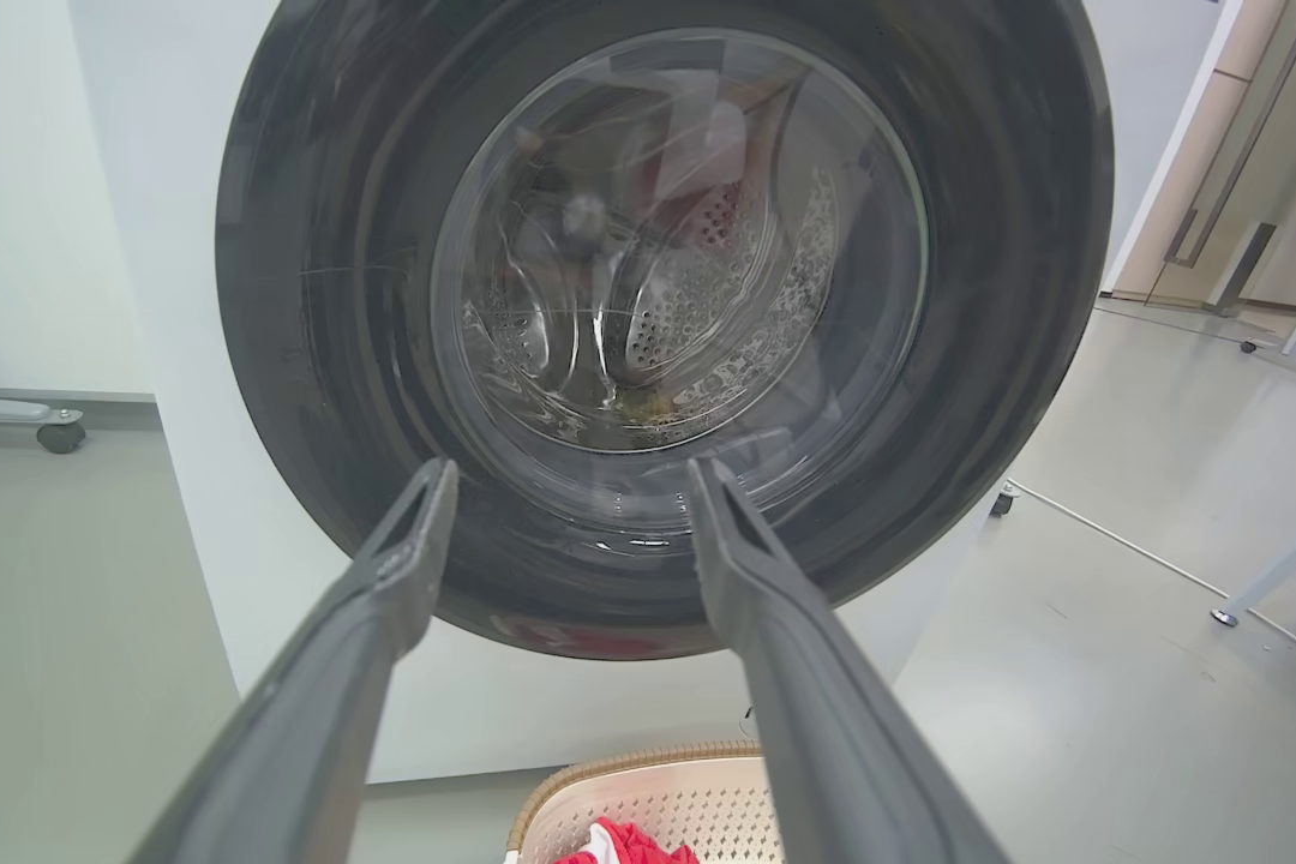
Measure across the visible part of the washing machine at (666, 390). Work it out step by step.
Actual span ≈ 54.0 cm
Endpoints: (156, 390), (1055, 390)
Apparent span = 1055 - 156 = 899 px
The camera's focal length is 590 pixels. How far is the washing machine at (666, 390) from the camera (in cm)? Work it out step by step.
Depth = focal length * actual span / apparent span = 590 * 54.0 / 899 = 35.4 cm
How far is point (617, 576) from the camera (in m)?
0.413
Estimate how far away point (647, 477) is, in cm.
42.5
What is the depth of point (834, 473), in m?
0.412
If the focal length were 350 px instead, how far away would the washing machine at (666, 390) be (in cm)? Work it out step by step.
Depth = focal length * actual span / apparent span = 350 * 54.0 / 899 = 21.0 cm
